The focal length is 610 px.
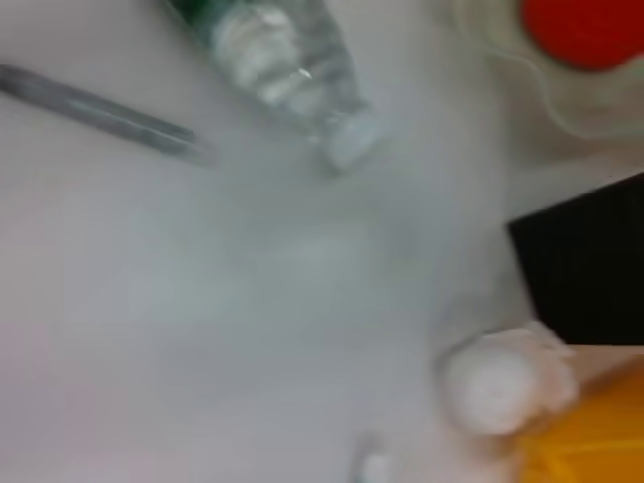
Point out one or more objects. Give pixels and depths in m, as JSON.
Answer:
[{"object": "grey stick", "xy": [102, 110], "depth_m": 0.291}, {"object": "paper ball", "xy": [503, 376], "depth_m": 0.323}, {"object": "bottle", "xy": [292, 60], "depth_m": 0.276}, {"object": "pen holder", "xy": [590, 263], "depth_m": 0.280}]

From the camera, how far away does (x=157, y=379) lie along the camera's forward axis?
285 mm

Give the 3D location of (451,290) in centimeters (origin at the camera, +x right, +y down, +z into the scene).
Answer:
(6.5, 2.5, 32.5)

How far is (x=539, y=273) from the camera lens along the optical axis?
0.319 metres

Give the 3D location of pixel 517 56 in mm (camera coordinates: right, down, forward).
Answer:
(109, -108, 356)

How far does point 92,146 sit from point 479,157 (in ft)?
0.668

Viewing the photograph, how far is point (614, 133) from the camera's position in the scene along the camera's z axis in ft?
1.183

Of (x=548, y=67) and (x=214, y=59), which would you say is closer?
(x=214, y=59)

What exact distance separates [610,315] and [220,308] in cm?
18.1

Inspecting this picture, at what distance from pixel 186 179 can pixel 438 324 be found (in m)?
0.149

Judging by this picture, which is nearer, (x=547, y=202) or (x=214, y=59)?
(x=214, y=59)

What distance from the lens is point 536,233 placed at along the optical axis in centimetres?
31.2

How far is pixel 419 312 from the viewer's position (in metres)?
0.319

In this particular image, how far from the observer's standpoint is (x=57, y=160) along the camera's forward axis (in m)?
0.293

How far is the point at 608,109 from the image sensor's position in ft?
1.186

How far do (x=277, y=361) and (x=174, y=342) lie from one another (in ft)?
0.163

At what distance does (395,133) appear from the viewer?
13.11 inches
